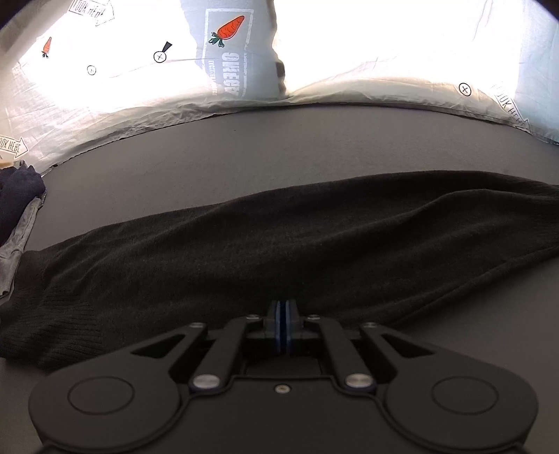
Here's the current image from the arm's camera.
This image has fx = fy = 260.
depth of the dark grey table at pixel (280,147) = 12.4 inches.
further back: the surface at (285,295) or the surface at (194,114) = The surface at (194,114).
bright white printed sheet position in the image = (384,63)
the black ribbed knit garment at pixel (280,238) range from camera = 7.6 inches.
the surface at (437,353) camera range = 2.4 inches.
